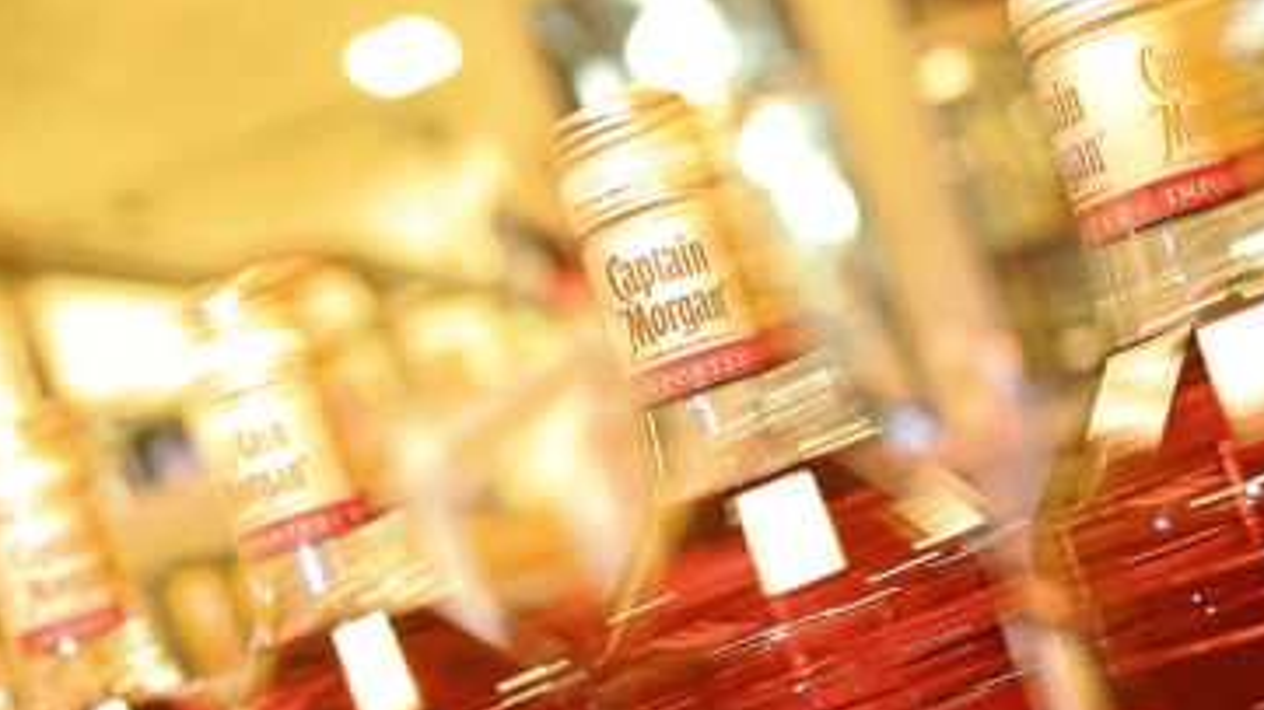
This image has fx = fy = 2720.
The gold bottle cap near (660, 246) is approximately 3.6 centimeters in width.
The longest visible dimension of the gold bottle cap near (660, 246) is 7.6 centimeters.
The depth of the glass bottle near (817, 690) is 67.2 centimeters.
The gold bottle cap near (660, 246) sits 67.0 centimeters from the camera.
